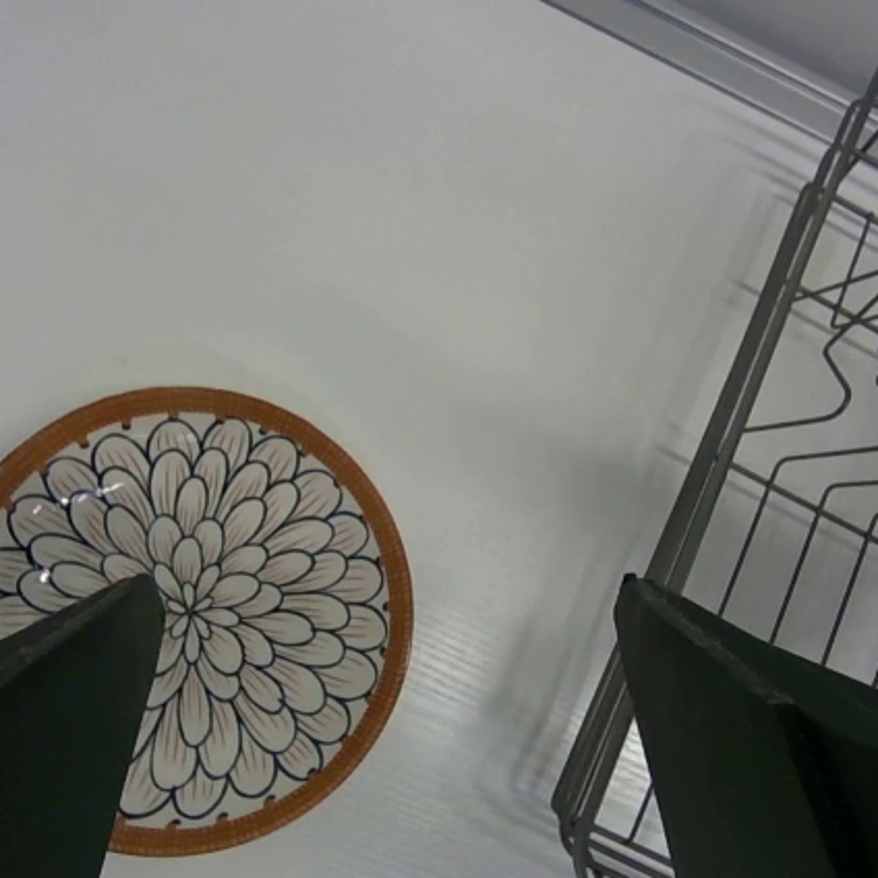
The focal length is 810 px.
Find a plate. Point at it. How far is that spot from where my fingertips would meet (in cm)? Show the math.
Where the fingertips would meet: pixel (383, 598), depth ≈ 14.9 cm
Plate: pixel (212, 491), depth ≈ 38.8 cm
Forward = object depth − fingertip depth = 38.8 − 14.9 = 23.9 cm
Right of the fingertips ≈ -9.3 cm
Down from the fingertips ≈ -2.1 cm
Distance = √(forward² + right² + down²) = √(23.9² + (-9.3)² + (-2.1)²) = 25.7 cm
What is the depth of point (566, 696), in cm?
40.4
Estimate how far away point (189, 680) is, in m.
0.375
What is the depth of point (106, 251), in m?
0.405
